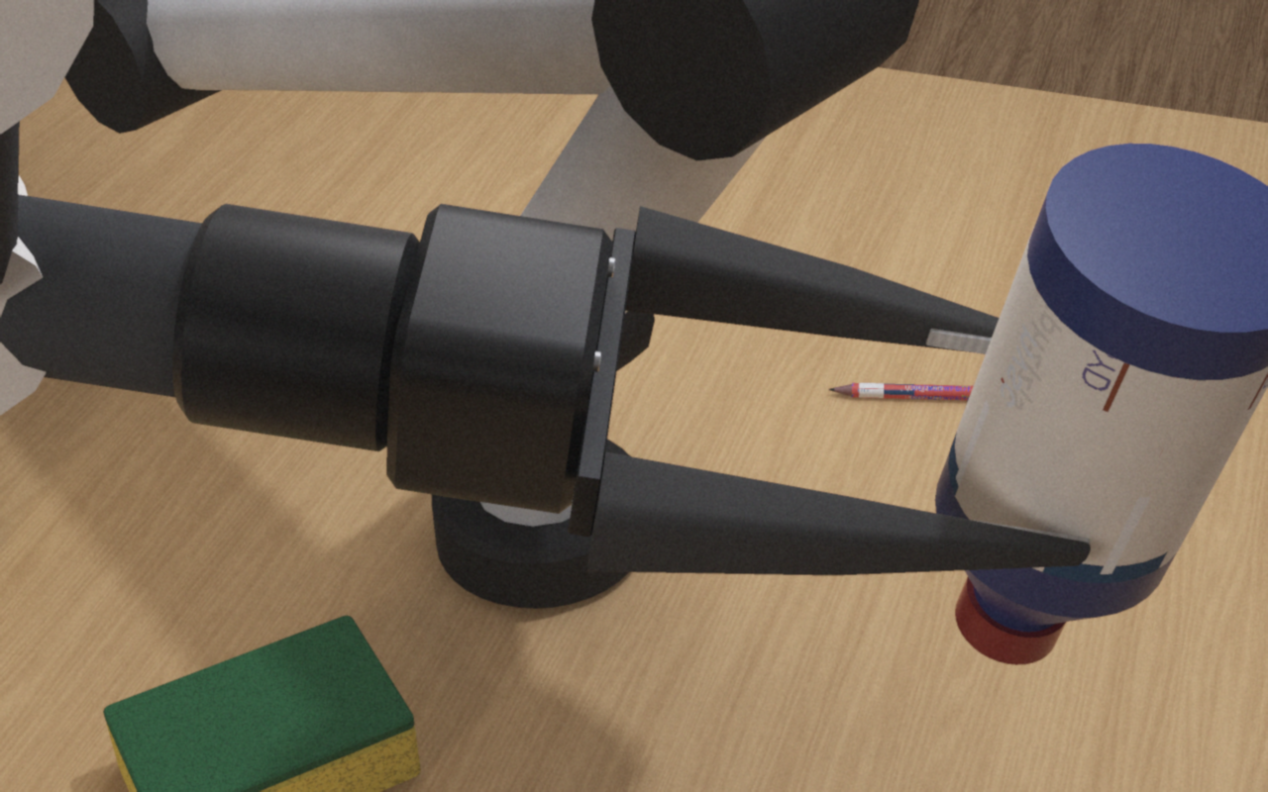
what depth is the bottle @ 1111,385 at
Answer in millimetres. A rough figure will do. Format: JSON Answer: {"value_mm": 412}
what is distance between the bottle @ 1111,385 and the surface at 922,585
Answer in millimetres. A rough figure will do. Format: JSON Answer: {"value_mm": 424}
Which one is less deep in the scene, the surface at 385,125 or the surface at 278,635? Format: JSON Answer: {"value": "surface at 278,635"}
